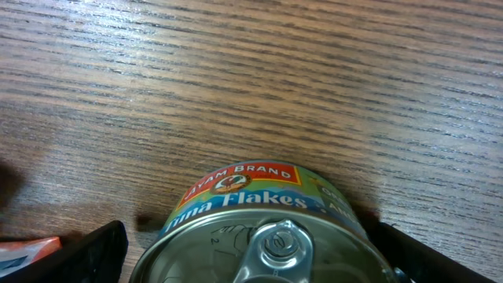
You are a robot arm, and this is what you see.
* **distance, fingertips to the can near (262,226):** 3.1 centimeters.
